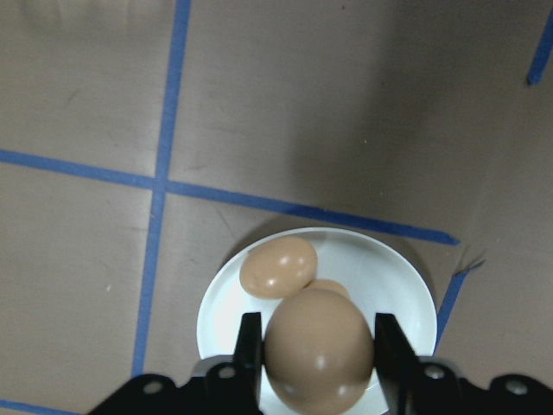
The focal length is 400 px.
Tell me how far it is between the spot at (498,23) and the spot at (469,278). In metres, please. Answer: 0.184
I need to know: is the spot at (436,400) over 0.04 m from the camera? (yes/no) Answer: Yes
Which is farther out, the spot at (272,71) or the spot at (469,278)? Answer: spot at (469,278)
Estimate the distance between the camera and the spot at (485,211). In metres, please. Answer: 0.297
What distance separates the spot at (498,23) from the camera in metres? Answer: 0.260
